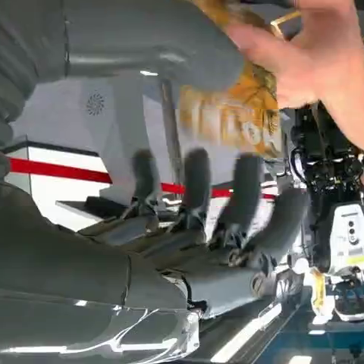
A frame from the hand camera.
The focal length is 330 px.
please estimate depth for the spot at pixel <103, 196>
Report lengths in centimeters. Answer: About 136.6 cm.
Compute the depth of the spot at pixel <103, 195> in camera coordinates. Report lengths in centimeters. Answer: About 136.8 cm.
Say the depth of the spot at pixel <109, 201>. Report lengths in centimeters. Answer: About 135.0 cm.
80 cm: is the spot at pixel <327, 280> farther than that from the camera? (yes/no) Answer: Yes.
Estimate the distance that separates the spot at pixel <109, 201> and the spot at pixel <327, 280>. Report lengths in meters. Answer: About 1.291 m.
